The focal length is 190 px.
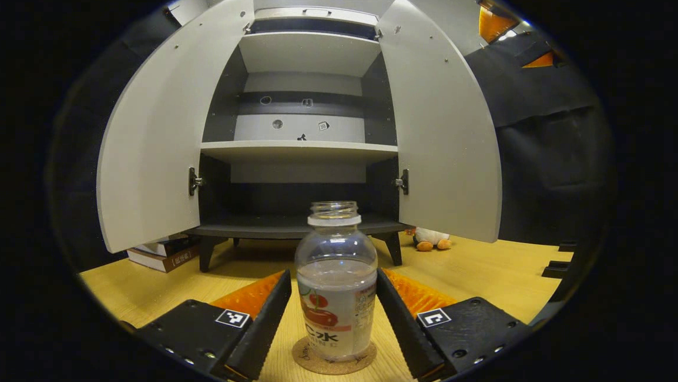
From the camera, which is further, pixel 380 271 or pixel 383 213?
pixel 383 213

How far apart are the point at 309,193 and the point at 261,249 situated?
0.879ft

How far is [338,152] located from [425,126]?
0.20 m

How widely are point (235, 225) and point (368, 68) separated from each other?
29.48 inches

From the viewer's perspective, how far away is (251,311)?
8.6 cm

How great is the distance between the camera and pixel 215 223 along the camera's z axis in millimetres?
368

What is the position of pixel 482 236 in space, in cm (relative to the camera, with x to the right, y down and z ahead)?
(21.0, 7.5, 20.8)

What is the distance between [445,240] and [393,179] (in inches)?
11.97

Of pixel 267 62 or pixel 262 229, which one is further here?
pixel 267 62

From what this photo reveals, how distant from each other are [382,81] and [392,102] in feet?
0.39

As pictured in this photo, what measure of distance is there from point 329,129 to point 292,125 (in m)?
0.13

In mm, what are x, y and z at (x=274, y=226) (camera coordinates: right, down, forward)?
(-144, 92, 397)

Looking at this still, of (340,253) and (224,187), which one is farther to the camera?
(224,187)

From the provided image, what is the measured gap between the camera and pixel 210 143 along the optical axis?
308 millimetres

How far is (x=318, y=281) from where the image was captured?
0.11m

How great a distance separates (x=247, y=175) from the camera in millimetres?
566

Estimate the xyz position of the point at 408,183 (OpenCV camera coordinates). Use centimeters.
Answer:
(15.0, -1.7, 38.9)

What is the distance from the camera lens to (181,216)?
239mm

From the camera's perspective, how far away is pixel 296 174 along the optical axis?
0.60m

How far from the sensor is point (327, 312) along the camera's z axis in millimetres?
106

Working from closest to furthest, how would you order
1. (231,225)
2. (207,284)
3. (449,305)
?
(449,305)
(207,284)
(231,225)

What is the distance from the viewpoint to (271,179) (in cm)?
58.5

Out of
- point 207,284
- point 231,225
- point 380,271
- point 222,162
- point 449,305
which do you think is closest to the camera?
point 449,305
